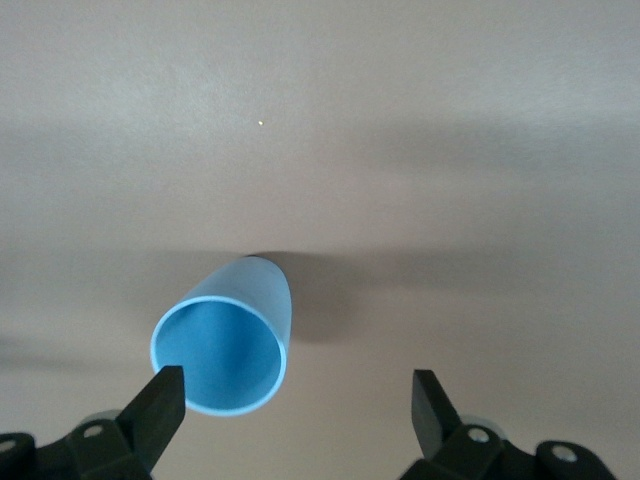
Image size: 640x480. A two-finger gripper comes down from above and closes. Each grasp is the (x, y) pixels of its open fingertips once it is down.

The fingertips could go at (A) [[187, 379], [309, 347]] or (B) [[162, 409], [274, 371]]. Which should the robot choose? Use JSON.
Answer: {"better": "A", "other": "finger_hits_object"}

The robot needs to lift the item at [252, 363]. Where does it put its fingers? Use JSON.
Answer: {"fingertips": [[168, 302], [293, 362]]}

